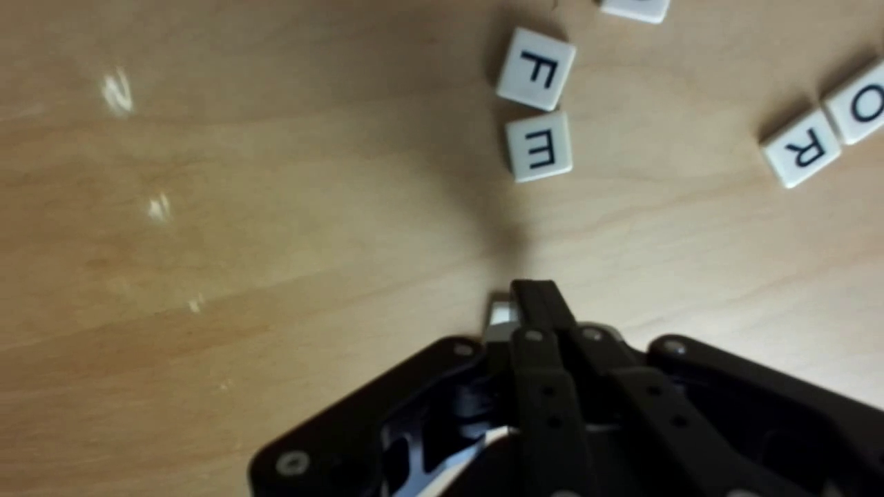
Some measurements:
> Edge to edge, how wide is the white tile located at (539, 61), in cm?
1.9
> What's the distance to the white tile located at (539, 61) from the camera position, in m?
0.144
